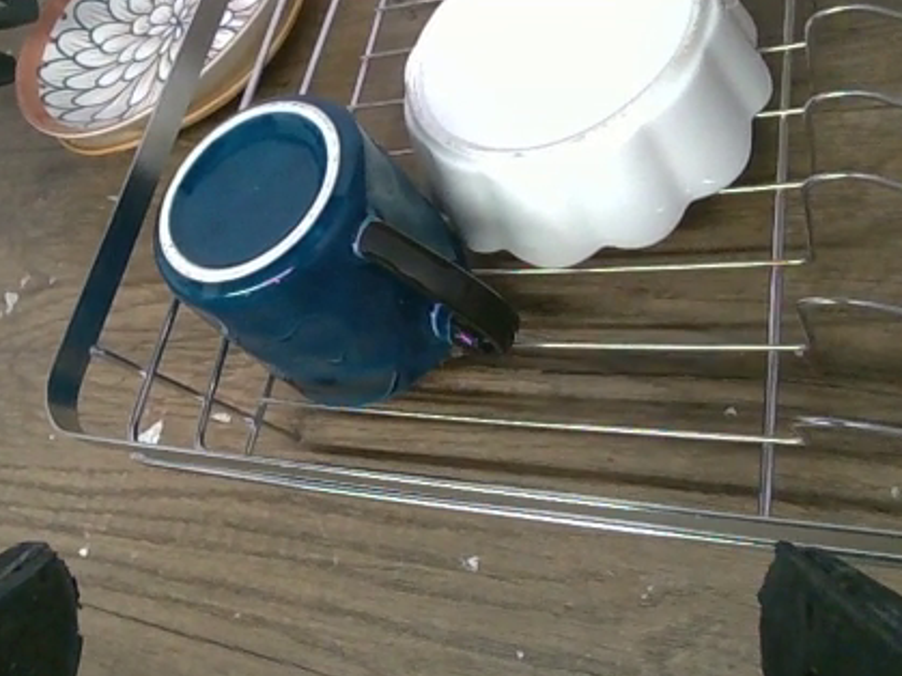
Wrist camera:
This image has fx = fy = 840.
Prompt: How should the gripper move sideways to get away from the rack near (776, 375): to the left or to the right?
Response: left

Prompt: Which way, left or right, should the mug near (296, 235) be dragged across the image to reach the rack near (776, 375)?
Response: right

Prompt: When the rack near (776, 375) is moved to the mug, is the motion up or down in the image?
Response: up

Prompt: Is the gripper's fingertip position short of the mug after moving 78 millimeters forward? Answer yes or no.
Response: yes

